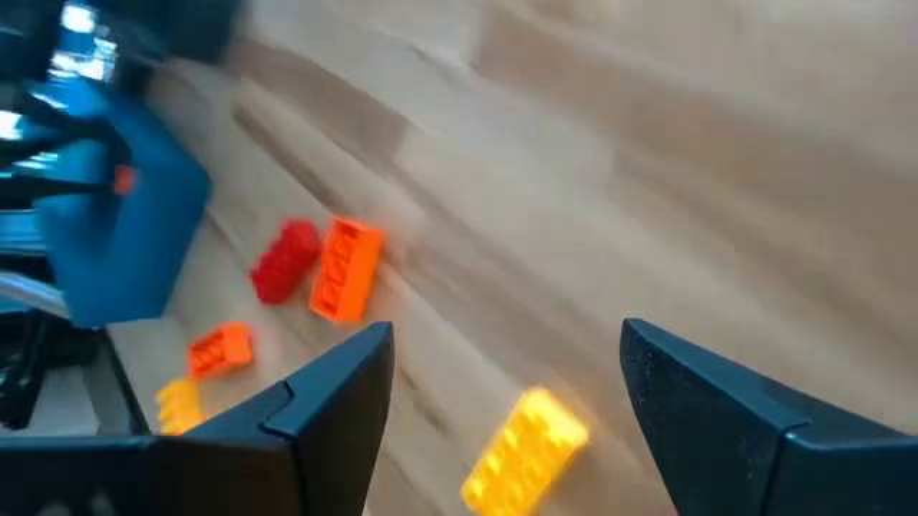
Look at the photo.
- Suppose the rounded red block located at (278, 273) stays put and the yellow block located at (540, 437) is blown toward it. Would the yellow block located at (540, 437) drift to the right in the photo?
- no
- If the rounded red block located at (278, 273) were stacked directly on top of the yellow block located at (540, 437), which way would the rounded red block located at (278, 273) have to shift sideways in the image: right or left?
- right
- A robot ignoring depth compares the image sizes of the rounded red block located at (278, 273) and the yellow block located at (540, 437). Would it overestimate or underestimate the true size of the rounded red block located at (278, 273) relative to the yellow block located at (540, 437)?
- underestimate
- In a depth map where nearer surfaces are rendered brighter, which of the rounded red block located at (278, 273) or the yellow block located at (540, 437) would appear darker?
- the rounded red block
